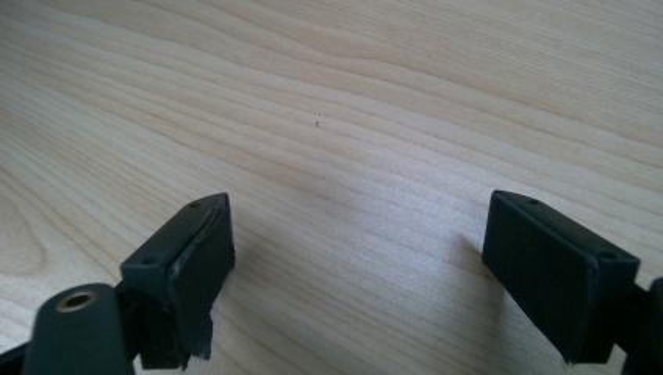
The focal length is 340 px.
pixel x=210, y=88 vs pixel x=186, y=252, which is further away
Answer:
Pixel x=210, y=88.
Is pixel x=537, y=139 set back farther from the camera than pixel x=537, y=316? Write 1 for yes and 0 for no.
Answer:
1
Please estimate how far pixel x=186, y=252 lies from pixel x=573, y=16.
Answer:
Around 7.7 inches.
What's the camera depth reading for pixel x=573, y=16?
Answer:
Around 6.3 inches.
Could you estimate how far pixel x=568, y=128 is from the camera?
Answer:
Around 5.1 inches.
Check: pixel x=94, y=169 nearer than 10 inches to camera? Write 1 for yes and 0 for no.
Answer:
1
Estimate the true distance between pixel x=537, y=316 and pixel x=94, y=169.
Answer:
Around 5.6 inches.
